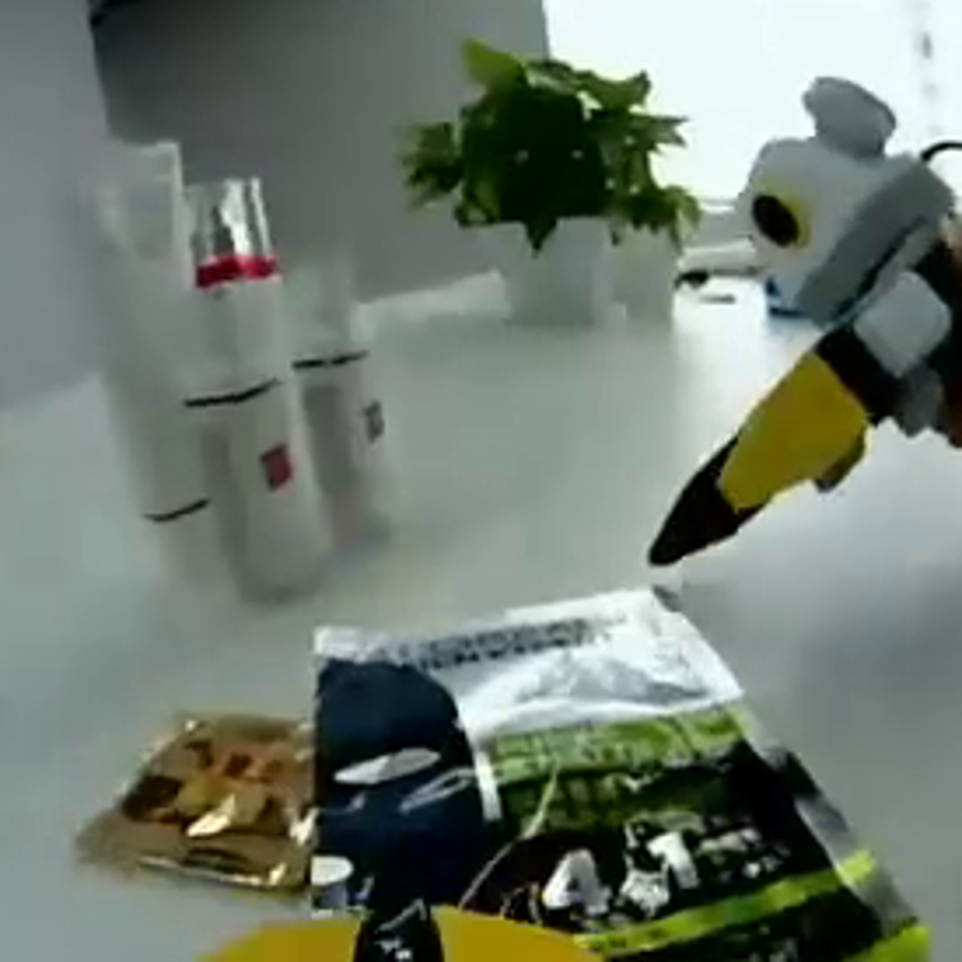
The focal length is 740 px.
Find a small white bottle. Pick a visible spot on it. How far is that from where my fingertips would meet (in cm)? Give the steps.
Where the fingertips would meet: pixel (365, 854), depth ≈ 12.4 cm
Small white bottle: pixel (243, 397), depth ≈ 24.8 cm
Forward = object depth − fingertip depth = 24.8 − 12.4 = 12.4 cm
Right of the fingertips ≈ -4.5 cm
Down from the fingertips ≈ -11.0 cm
Straight-line distance = √(forward² + right² + down²) = √(12.4² + (-4.5)² + (-11.0)²) = 17.2 cm
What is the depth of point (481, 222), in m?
0.846
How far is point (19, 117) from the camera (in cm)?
211.3
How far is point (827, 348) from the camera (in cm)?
17.0
